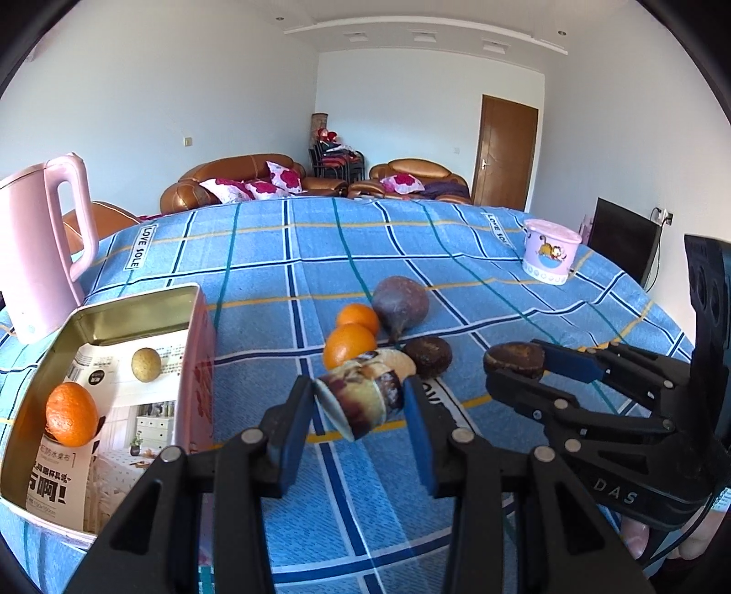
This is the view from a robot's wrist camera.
Point (361, 105) and point (307, 457): which of them is farther from the lens?
Point (361, 105).

Which one is more in the foreground, point (231, 106) or point (326, 134)?
Point (231, 106).

point (310, 152) or point (420, 448) nearer to camera
Point (420, 448).

Based on this photo, what's the distance between point (495, 437) and point (361, 105) (feet)? A rough figure will do.
Approximately 15 feet.

